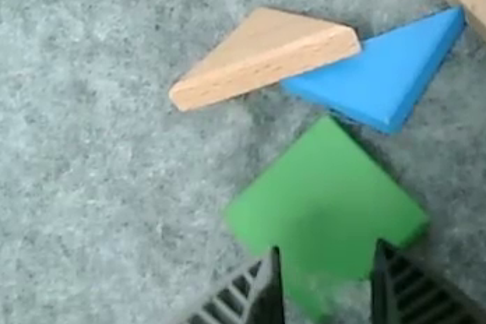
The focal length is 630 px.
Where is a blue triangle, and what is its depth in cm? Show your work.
Pixel: (381, 70)
Opposite edges: (367, 39), (406, 119)
Size in pixels = √((406 - 367)² + (119 - 39)²) = 89 px
Real size ≈ 2.0 cm
Distance = focal length · real size / size in pixels = 630 · 2.0 / 89 = 14.2 cm
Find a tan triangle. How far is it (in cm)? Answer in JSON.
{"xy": [266, 56], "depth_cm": 13.6}
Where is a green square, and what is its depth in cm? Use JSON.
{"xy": [327, 205], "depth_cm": 13.4}
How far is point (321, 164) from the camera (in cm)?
13.5
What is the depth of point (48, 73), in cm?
16.4
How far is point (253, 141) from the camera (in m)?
0.149
